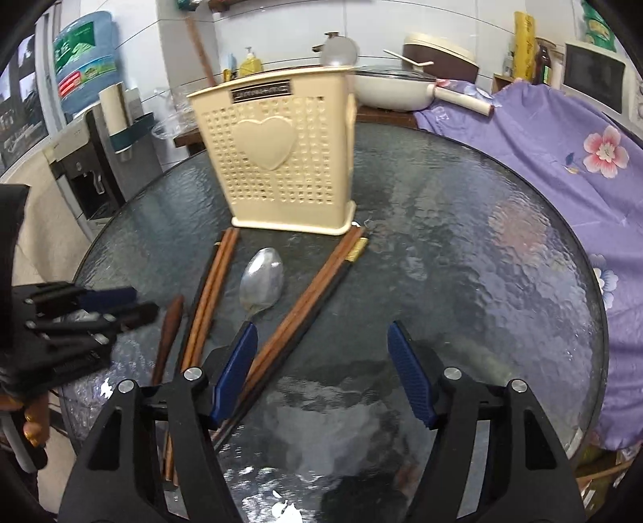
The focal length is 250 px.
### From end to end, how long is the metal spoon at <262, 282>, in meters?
Measured along its longest side, the metal spoon at <262, 282> is about 0.054 meters.

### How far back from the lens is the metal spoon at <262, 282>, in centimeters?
The metal spoon at <262, 282> appears at a camera distance of 18.8 centimeters.

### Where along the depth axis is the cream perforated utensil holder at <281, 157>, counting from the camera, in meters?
The z-distance from the camera to the cream perforated utensil holder at <281, 157> is 0.193 meters.

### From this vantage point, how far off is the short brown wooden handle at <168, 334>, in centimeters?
The short brown wooden handle at <168, 334> lies at roughly 16.9 centimeters from the camera.

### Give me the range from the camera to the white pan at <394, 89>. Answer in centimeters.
In camera coordinates, the white pan at <394, 89> has a depth of 53.3 centimeters.

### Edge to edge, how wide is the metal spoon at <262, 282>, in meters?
The metal spoon at <262, 282> is approximately 0.035 meters in width.

